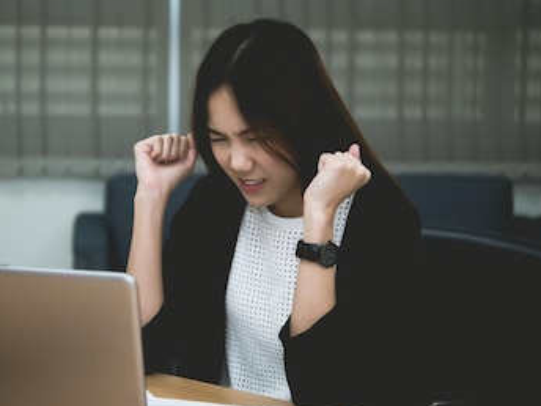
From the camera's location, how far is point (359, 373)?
1515mm

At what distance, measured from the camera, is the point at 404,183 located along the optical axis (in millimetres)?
3661

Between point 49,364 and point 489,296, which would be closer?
point 49,364

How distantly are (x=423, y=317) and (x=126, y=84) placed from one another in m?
2.25

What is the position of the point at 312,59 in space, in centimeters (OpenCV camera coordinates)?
(7, -24, 168)

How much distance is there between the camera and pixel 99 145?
3.70 m

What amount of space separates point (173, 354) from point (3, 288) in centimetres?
71

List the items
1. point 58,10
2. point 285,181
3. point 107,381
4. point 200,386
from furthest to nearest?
point 58,10 > point 285,181 > point 200,386 > point 107,381

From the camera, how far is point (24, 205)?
3731mm

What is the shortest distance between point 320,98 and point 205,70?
19 cm

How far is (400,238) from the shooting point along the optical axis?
1.63 m

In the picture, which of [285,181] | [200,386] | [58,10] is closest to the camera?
[200,386]

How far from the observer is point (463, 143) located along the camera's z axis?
3861 millimetres

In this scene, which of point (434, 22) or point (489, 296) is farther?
point (434, 22)

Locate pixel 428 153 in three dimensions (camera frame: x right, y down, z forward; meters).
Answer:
(0.58, -0.18, 3.85)

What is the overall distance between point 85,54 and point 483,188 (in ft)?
4.91

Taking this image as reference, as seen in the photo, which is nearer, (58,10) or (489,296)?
(489,296)

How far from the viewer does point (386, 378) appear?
1.59 m

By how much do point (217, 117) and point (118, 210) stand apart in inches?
76.7

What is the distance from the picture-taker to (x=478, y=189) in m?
3.69

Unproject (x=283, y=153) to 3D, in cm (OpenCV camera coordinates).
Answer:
(2, -8, 166)

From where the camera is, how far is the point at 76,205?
12.3 ft

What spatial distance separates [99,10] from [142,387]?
9.20 feet
